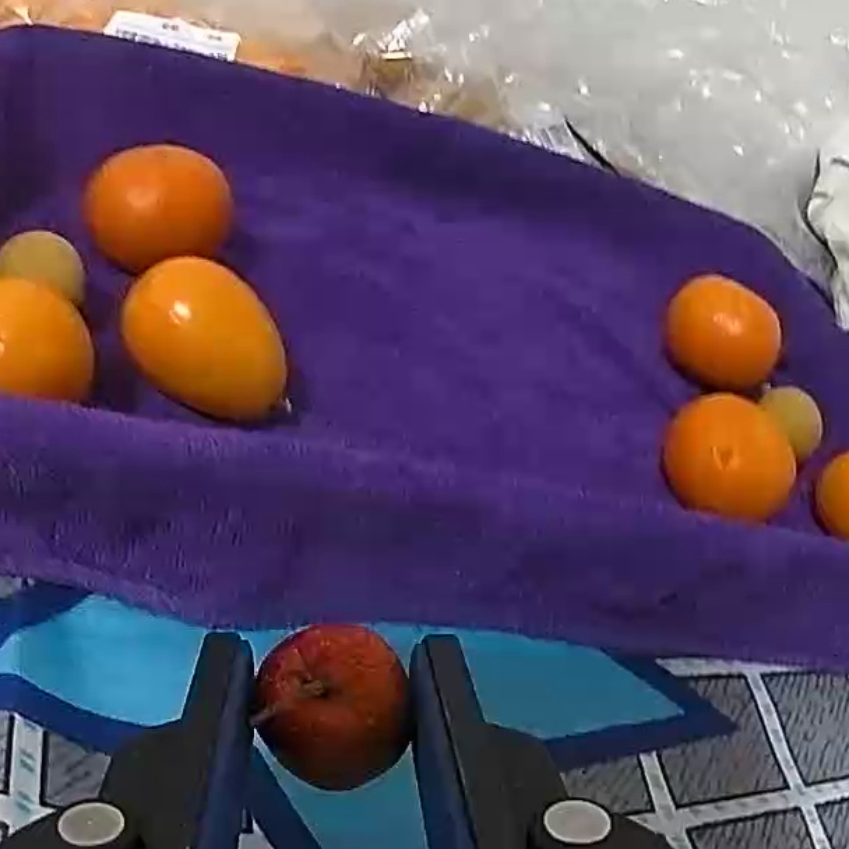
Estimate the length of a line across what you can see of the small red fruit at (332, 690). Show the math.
Real size: about 2.2 cm
Edge pixels: (332, 624), (332, 791)
Size in pixels = 791 - 624 = 167 px
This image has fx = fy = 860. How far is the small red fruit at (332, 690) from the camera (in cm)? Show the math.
Depth = focal length * real size / size in pixels = 860 * 2.2 / 167 = 11.3 cm
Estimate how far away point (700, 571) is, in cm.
17.6
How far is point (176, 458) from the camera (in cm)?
14.3
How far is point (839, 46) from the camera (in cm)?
34.9
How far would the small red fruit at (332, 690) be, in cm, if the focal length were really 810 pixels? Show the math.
Depth = focal length * real size / size in pixels = 810 * 2.2 / 167 = 10.7 cm
